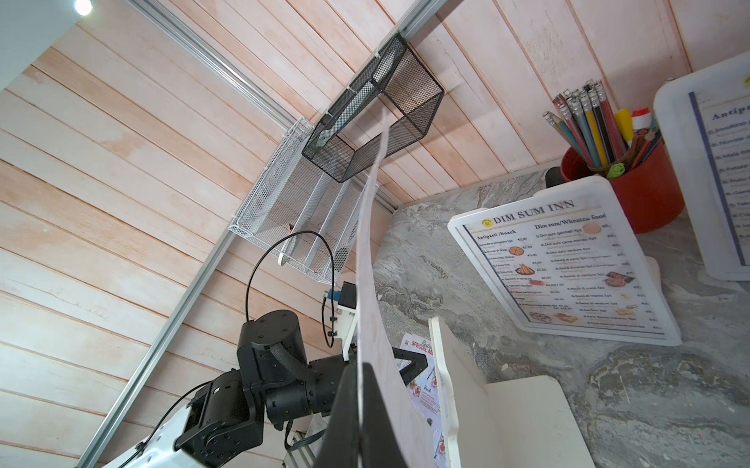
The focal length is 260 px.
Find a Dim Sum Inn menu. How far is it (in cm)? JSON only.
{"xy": [553, 249], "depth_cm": 29.4}
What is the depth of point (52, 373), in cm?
54.4
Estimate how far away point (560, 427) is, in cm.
32.4
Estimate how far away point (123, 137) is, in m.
0.642
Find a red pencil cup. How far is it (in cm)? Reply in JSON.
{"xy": [647, 189], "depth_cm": 31.8}
